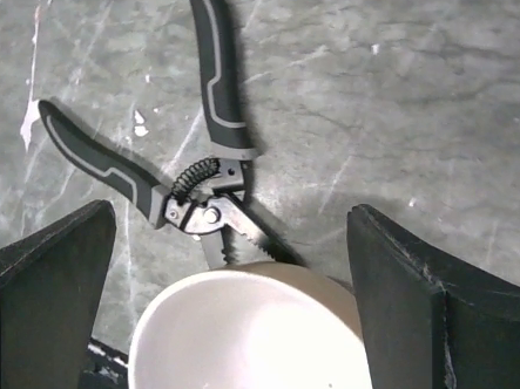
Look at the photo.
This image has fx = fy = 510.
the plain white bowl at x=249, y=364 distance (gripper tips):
6in.
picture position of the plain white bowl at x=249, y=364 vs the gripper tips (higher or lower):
Lower.
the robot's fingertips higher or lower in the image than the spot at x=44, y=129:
Lower.
